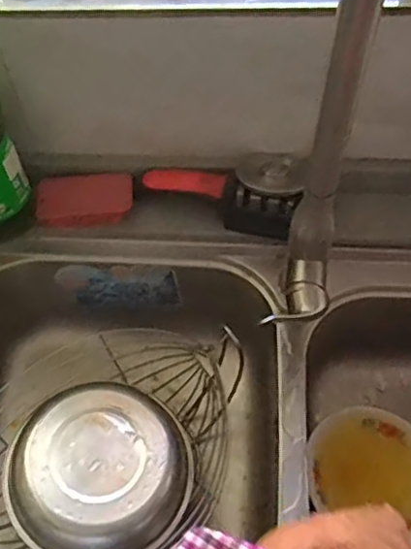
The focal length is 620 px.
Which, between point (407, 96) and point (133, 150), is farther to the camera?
point (133, 150)

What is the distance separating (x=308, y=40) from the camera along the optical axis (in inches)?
22.55

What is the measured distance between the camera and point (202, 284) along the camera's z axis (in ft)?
2.728

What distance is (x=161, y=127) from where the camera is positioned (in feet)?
2.237

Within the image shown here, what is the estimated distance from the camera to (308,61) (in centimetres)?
59.6

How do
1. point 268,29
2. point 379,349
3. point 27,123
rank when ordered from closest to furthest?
point 268,29 → point 27,123 → point 379,349

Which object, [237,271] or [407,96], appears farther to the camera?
[237,271]

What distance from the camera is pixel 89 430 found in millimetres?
691

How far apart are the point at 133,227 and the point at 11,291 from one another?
0.585 feet

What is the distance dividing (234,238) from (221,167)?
84 mm

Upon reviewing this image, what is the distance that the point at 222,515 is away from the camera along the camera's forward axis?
735mm

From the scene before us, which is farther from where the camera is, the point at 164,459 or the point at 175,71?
the point at 164,459

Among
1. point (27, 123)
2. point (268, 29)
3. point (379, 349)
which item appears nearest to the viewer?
point (268, 29)

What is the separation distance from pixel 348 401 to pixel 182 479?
0.233m

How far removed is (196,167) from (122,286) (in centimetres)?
18.7

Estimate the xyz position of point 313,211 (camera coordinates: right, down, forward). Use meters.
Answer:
(0.098, -0.058, 0.570)

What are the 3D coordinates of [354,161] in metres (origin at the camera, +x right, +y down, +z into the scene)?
(0.167, -0.128, 0.701)

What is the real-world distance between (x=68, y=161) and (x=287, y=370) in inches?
13.67

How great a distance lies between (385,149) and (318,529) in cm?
44.4

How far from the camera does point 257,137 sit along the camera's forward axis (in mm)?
691

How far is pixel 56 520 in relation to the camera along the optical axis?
2.099 ft

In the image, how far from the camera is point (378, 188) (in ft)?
2.350

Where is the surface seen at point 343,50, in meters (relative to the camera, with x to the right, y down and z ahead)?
(0.094, -0.152, 0.418)
